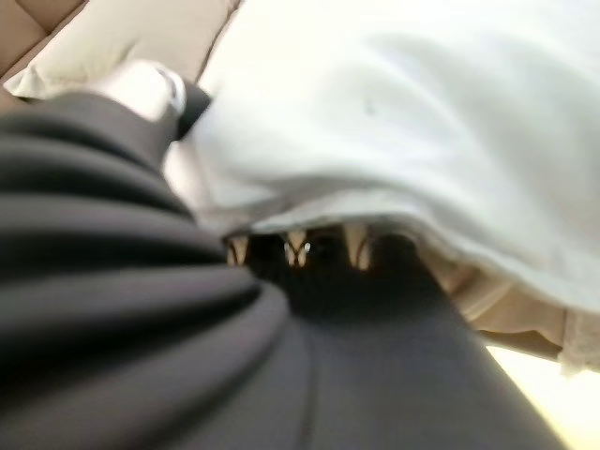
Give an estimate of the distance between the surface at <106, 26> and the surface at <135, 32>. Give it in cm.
5.3
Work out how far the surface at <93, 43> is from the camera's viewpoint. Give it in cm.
51.2
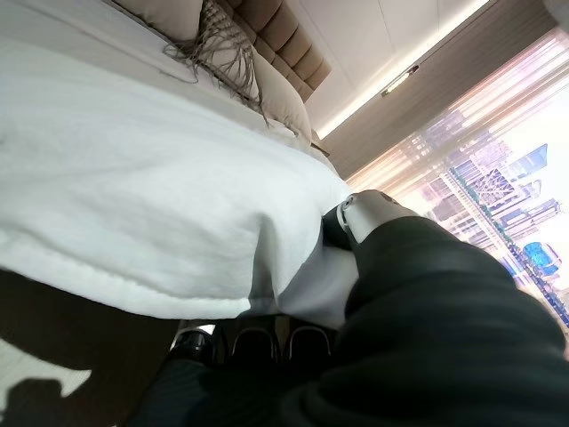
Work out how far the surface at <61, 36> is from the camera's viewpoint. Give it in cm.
63.6
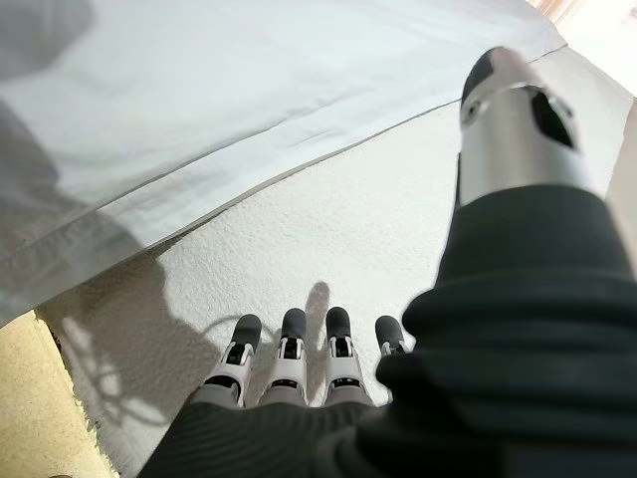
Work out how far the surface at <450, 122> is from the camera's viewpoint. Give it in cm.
41.5
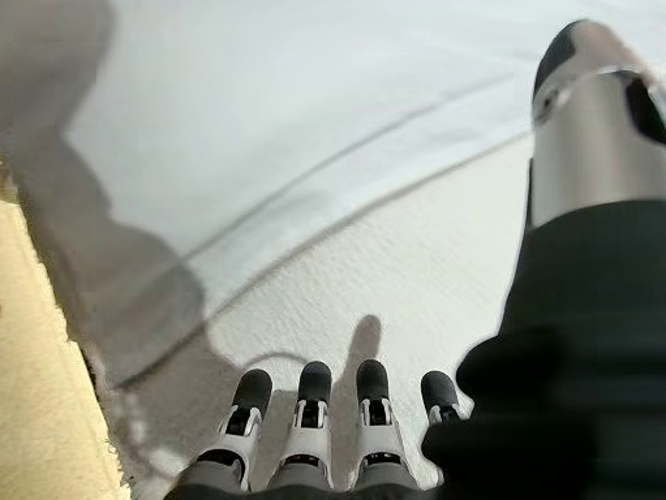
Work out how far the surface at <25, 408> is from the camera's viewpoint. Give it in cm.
55.2
